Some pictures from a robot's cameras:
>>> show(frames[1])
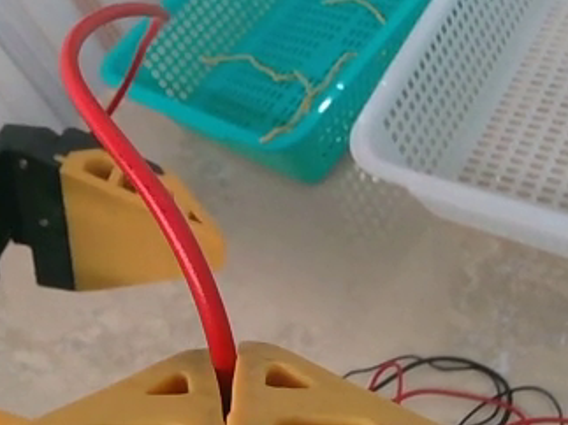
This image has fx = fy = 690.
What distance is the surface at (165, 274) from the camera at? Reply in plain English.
It's about 25.1cm away.
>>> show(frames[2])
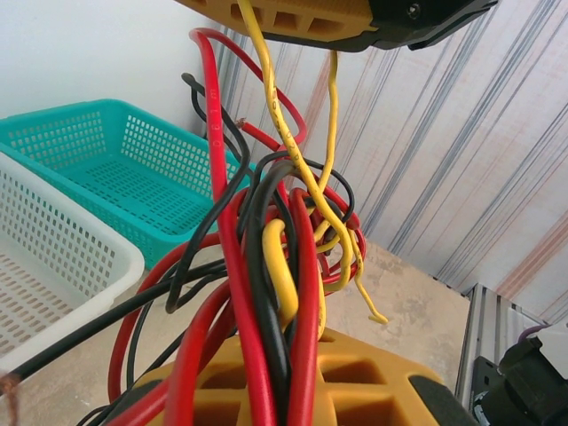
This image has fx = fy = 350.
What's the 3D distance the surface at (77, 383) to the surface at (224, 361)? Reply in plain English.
~36.6cm
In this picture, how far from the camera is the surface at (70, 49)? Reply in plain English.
About 58.5cm from the camera.
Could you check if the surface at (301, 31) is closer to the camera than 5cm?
no
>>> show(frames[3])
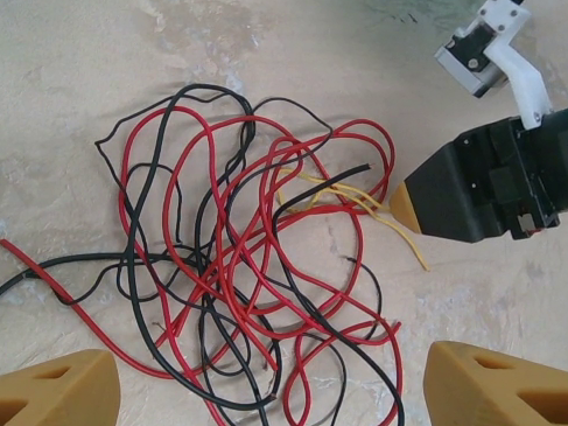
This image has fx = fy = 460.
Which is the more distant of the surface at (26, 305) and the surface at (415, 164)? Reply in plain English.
Probably the surface at (415, 164).
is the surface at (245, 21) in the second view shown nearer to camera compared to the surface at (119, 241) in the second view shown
yes
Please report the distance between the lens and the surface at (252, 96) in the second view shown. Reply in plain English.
The surface at (252, 96) in the second view shown sits about 83.5cm away.
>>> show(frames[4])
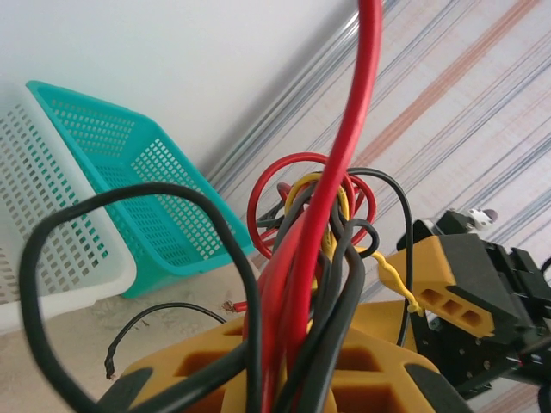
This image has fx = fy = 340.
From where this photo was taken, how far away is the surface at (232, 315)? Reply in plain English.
Approximately 58.0cm.
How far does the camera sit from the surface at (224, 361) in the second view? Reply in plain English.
7.1cm or so.
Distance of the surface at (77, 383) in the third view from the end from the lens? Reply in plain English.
It's roughly 34.6cm from the lens.
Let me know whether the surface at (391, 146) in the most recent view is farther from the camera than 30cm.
yes
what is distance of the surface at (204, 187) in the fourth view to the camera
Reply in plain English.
Approximately 62.5cm.
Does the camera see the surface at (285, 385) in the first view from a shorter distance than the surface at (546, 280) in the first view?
yes
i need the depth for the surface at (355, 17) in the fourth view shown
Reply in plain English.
78.2cm from the camera.
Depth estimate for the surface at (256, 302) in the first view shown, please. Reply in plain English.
Close to 58.0cm.
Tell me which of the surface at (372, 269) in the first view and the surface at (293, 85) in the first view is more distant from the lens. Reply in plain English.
The surface at (293, 85) in the first view is further.
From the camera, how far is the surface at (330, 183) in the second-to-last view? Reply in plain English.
Looks like 32.0cm.
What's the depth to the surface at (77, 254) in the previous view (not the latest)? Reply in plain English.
Roughly 23.0cm from the viewpoint.
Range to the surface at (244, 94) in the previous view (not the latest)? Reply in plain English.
Close to 31.0cm.
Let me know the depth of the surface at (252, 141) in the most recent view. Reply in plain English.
The camera is 88.7cm from the surface at (252, 141) in the most recent view.
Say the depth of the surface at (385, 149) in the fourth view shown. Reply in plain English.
75.2cm from the camera.
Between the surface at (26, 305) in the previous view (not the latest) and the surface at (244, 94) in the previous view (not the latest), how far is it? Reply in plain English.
roughly 18.6cm
